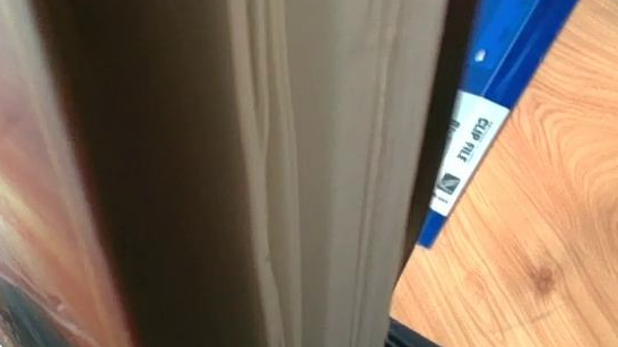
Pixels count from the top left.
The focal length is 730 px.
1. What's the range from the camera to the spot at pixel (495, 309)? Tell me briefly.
Approximately 40.2 centimeters.
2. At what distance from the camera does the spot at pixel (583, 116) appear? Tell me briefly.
41.2 centimeters.
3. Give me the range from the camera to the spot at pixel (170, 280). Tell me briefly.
8.5 centimeters, roughly.
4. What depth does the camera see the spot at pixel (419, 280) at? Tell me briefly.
Around 46.1 centimeters.
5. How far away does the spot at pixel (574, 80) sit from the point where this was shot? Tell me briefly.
Its depth is about 43.0 centimeters.
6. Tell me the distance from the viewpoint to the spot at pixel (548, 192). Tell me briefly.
Approximately 40.9 centimeters.
